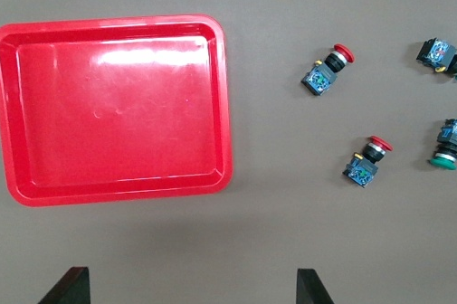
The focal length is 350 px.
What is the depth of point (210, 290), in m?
0.577
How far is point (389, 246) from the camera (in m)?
0.589
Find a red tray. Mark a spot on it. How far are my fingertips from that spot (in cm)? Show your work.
Where the fingertips would meet: pixel (194, 275), depth ~ 16.4 cm
Red tray: pixel (114, 111), depth ~ 53.4 cm
Forward = object depth - fingertip depth = 53.4 - 16.4 = 37.0 cm
Right of the fingertips ~ -14.5 cm
Down from the fingertips ~ -11.0 cm
Straight-line distance = sqrt(forward**2 + right**2 + down**2) = sqrt(37.0**2 + (-14.5)**2 + (-11.0)**2) = 41.2 cm
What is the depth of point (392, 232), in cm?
58.7
